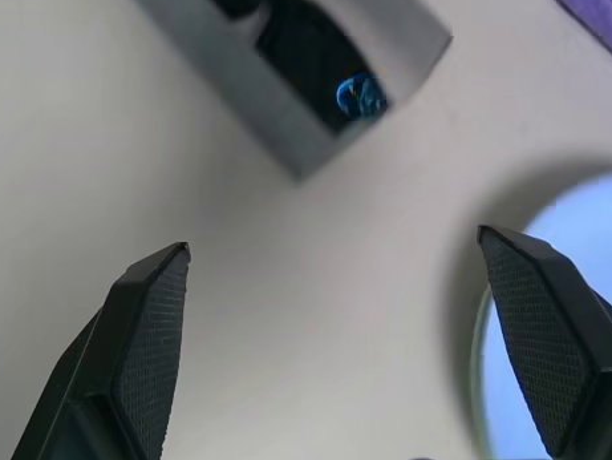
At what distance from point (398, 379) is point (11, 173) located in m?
0.20

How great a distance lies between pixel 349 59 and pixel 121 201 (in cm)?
12.4

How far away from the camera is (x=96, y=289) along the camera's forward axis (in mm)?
227

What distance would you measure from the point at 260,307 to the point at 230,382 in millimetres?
35

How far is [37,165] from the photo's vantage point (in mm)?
233

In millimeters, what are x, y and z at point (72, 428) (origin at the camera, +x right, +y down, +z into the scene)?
(-34, 29, 75)

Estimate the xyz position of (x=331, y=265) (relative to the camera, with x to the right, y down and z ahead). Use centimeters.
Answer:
(1.2, 1.7, 24.9)

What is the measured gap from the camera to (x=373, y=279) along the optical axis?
25.2 centimetres

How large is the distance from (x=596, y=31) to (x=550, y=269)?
25.5cm

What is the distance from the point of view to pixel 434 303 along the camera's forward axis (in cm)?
25.4

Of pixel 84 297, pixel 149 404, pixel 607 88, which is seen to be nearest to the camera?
pixel 149 404

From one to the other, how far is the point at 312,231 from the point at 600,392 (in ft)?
0.58

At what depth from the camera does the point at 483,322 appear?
234 mm

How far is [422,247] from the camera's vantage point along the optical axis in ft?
0.85

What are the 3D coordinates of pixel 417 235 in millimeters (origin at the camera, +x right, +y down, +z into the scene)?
(55, 3, 260)

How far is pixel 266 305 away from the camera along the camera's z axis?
0.24 m

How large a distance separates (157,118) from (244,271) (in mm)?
84

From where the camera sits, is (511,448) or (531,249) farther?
(511,448)

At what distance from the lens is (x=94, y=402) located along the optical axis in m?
0.08

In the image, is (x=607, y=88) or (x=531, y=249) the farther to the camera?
(x=607, y=88)

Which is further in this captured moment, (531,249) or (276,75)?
(276,75)

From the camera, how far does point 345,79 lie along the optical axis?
0.24 meters

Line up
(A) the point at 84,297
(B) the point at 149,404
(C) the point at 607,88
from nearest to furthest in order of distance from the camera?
1. (B) the point at 149,404
2. (A) the point at 84,297
3. (C) the point at 607,88
